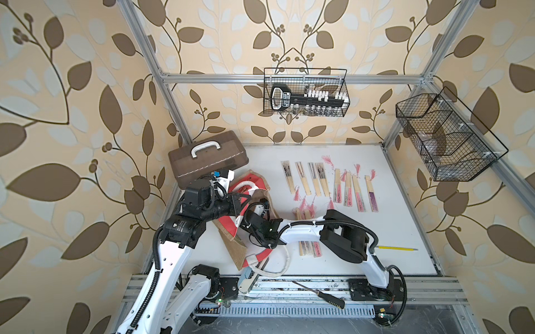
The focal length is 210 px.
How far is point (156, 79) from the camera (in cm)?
91.9
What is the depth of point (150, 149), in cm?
90.1
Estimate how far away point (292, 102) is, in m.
0.857
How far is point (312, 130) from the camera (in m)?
1.181
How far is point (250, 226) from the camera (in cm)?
67.0
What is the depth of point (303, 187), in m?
1.031
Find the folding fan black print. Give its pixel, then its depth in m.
(285, 164), 1.121 m
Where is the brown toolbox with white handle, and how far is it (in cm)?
(225, 152), 91.0 cm
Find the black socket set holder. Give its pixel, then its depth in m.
(282, 98), 0.849 m
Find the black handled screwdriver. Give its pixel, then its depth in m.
(339, 303), 0.706 m
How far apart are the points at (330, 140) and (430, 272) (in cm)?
76.9
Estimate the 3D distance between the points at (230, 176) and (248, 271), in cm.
38.3
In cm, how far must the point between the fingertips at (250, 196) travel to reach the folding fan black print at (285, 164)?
46.1
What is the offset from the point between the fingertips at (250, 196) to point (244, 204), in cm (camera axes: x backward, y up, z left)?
3.1, -2.1, 1.5
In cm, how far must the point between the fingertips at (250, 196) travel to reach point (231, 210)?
10.4
